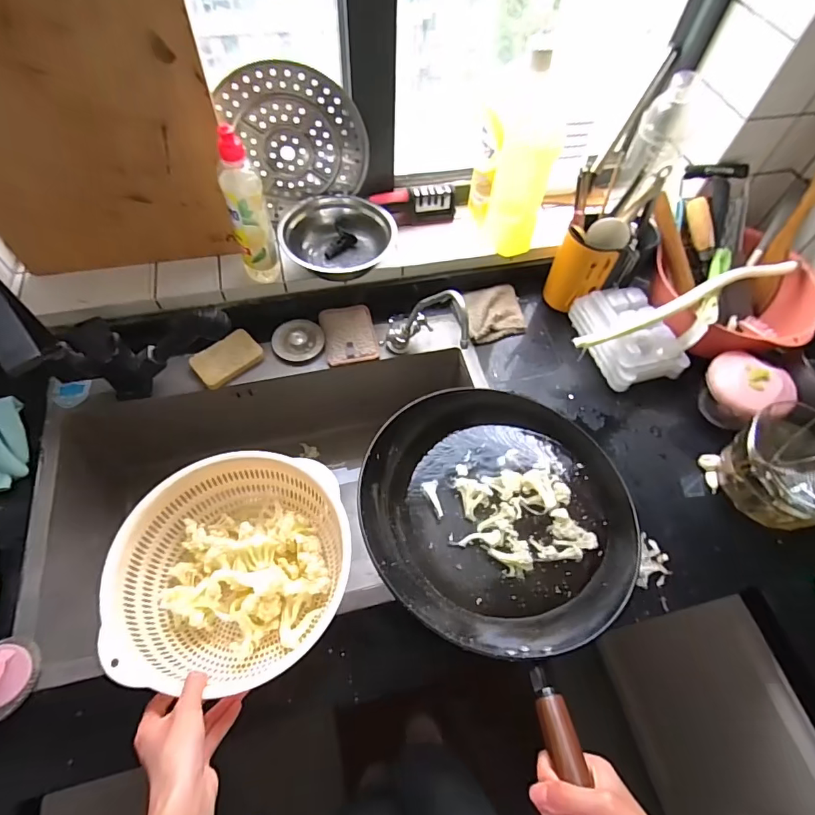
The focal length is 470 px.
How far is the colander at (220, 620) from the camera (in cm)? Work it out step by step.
Edge pixels: (101, 574), (349, 574)
Actual span ≈ 29.9 cm
Span in pixels = 349 − 101 = 248 px
Distance = focal length × actual span ÷ span in pixels = 470 × 29.9 ÷ 248 = 56.7 cm
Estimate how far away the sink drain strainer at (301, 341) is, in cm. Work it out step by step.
Edge pixels: (270, 341), (325, 341)
Actual span ≈ 9.4 cm
Span in pixels = 325 − 270 = 55 px
Distance = focal length × actual span ÷ span in pixels = 470 × 9.4 ÷ 55 = 80.3 cm
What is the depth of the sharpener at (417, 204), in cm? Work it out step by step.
Edge pixels: (370, 201), (455, 193)
Actual span ≈ 15.4 cm
Span in pixels = √((455 − 370)² + (201 − 193)²) = 85 px
Distance = focal length × actual span ÷ span in pixels = 470 × 15.4 ÷ 85 = 85.2 cm
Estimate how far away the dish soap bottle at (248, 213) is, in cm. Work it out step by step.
Edge pixels: (221, 123), (270, 283)
Actual span ≈ 24.6 cm
Span in pixels = √((270 − 221)² + (283 − 123)²) = 167 px
Distance = focal length × actual span ÷ span in pixels = 470 × 24.6 ÷ 167 = 69.2 cm
